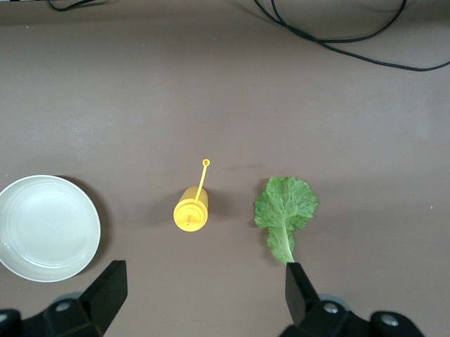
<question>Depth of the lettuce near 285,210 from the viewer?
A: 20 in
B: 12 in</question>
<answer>A: 20 in</answer>
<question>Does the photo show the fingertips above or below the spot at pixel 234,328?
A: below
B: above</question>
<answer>B: above</answer>
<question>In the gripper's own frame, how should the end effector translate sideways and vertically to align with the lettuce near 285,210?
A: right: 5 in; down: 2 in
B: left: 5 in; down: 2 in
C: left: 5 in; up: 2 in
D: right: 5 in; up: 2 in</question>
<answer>A: right: 5 in; down: 2 in</answer>
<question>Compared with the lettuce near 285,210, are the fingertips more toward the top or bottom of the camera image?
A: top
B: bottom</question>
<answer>B: bottom</answer>
